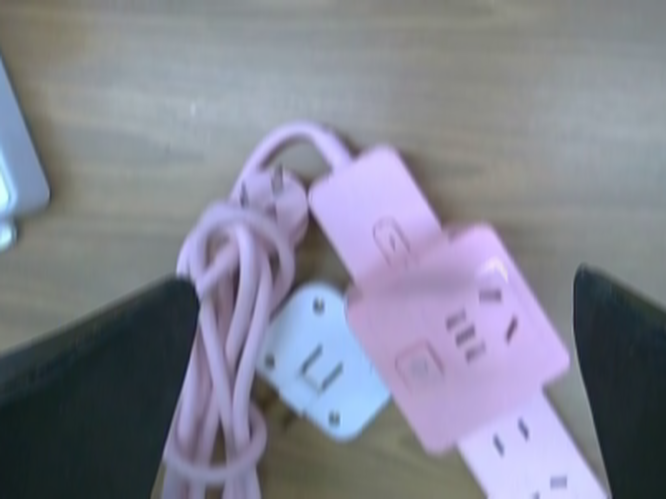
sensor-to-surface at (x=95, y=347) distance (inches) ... 4.3
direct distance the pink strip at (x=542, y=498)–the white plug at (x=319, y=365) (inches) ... 4.5
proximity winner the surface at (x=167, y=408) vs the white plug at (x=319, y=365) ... surface at (x=167, y=408)
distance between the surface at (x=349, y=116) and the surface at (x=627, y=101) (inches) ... 5.0
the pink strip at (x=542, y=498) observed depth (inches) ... 11.1
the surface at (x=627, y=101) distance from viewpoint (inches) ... 11.0
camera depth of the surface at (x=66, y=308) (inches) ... 13.6
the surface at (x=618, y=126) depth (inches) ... 11.1
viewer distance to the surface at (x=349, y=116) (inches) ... 12.0
